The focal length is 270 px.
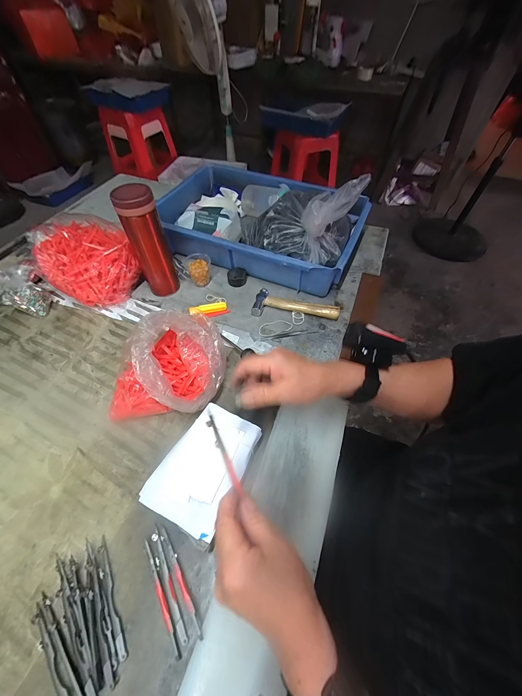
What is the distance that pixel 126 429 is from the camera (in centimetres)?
38.4

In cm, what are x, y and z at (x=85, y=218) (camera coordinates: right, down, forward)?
(-34.3, -25.3, 52.9)

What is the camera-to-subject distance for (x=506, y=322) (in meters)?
1.362

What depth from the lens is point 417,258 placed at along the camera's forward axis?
1618 mm

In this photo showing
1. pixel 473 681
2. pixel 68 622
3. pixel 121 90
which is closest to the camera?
pixel 473 681

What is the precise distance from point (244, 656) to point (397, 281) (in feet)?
5.383

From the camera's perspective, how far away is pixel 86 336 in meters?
0.480

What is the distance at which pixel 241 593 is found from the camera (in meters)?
0.194

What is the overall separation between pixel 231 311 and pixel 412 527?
40.8 cm

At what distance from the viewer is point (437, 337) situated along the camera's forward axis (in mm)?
1284

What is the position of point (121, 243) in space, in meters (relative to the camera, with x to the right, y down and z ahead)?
(-0.260, -0.196, 0.506)

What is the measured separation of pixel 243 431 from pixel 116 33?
2.738 meters

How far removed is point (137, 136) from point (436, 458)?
7.351ft

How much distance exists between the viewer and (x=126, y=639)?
26.2cm

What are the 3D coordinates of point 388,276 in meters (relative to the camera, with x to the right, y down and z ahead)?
(0.728, -0.408, 1.547)

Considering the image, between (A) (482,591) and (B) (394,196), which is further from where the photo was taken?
(B) (394,196)

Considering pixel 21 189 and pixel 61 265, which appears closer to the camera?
pixel 61 265

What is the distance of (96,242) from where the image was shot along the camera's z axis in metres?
0.493

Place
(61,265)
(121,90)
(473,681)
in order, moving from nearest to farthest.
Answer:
(473,681)
(61,265)
(121,90)

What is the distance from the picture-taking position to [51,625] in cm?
26.6

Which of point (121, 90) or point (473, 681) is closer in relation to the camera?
point (473, 681)

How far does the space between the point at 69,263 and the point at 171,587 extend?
50.5 cm

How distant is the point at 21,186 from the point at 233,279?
240.9cm
